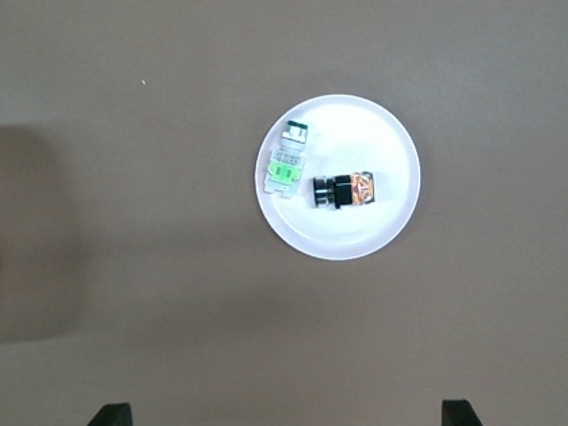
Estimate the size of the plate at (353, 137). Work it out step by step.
True span ≈ 18.4 cm
Opposite edges: (337, 95), (337, 259)
Span in pixels = 259 - 95 = 164 px
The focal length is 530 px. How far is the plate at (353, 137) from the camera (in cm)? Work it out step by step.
Distance from the camera = focal length · true span / span in pixels = 530 · 18.4 / 164 = 59.5 cm
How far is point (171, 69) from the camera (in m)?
0.59
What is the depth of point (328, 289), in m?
0.62
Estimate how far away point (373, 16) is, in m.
0.58
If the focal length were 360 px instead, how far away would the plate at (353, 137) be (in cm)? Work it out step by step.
Distance from the camera = focal length · true span / span in pixels = 360 · 18.4 / 164 = 40.4 cm
